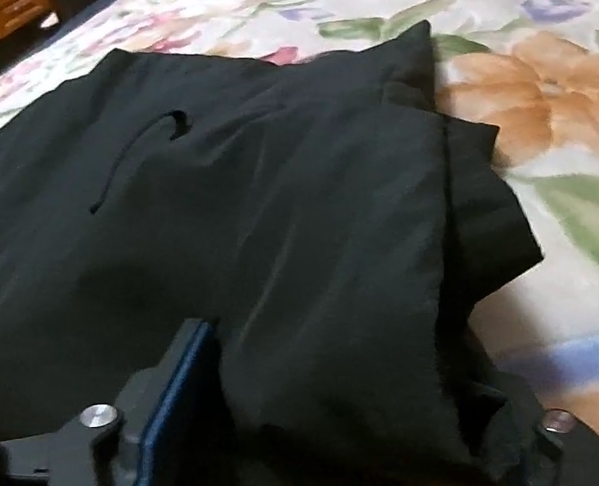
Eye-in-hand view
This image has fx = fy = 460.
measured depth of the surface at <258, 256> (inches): 4.7
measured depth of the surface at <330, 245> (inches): 4.1
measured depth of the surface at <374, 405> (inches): 3.2
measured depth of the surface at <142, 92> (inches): 11.6
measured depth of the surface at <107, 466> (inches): 2.6
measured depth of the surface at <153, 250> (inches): 5.5
